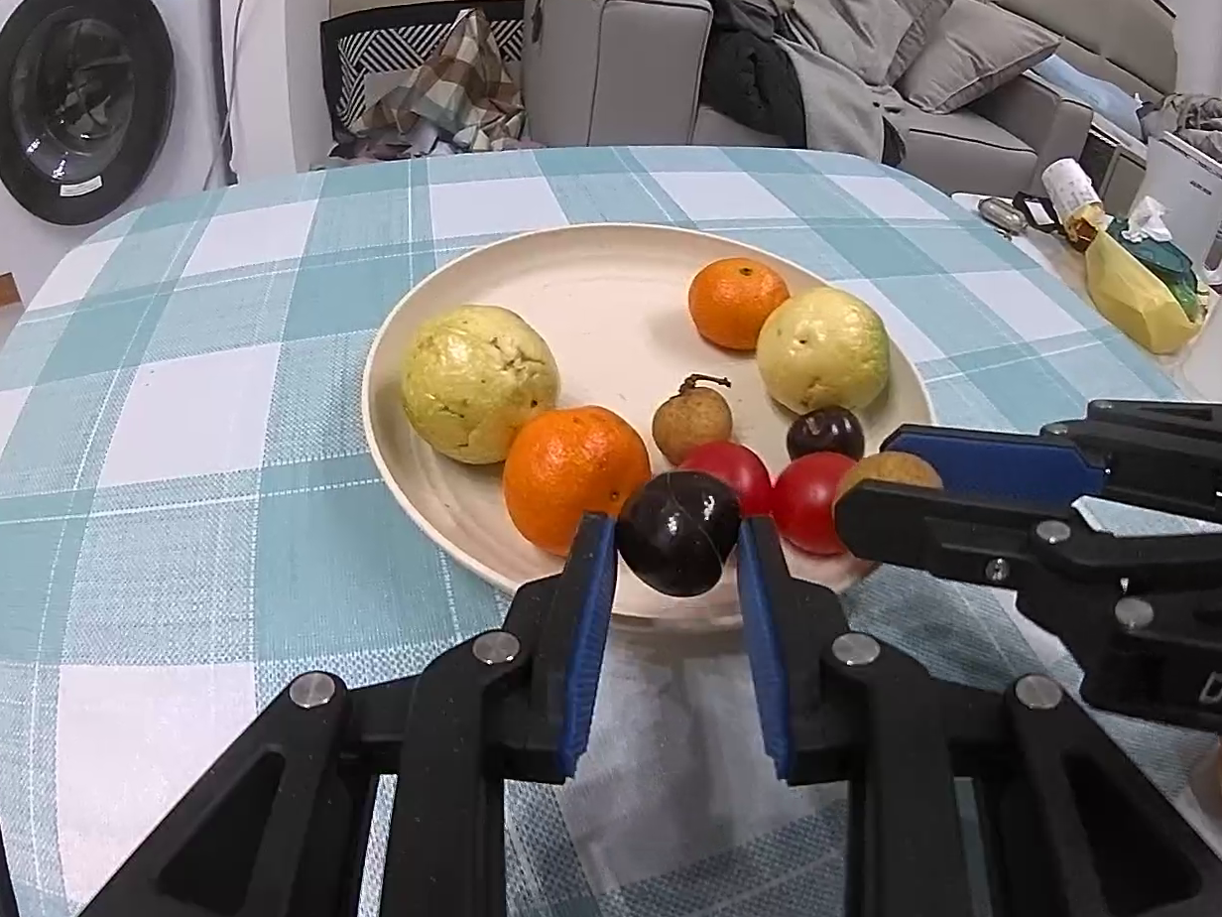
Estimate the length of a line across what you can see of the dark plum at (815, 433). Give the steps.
True size ≈ 2.5 cm
Endpoints: (788, 433), (863, 433)
Size in the image = 863 - 788 = 75 px
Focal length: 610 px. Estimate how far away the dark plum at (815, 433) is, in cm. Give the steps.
Distance = focal length · true size / size in the image = 610 · 2.5 / 75 = 20.3 cm
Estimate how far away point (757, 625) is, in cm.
9.2
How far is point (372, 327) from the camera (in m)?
0.237
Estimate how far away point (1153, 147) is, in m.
0.624
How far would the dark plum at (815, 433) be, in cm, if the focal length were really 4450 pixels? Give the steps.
Distance = focal length · true size / size in the image = 4450 · 2.5 / 75 = 148.3 cm
